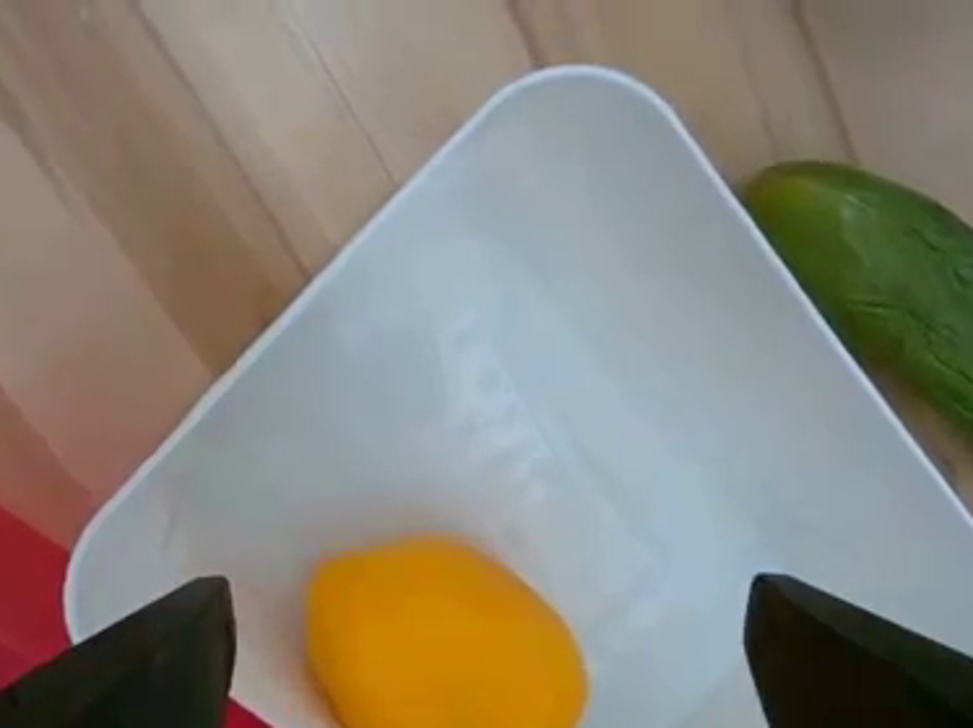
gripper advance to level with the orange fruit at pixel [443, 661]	7 cm.
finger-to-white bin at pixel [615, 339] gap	14 cm.
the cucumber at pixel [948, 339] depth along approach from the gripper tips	12 cm.
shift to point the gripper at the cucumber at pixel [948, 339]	Right by 13 cm, up by 1 cm.
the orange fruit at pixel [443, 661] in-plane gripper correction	Left by 0 cm, down by 5 cm.
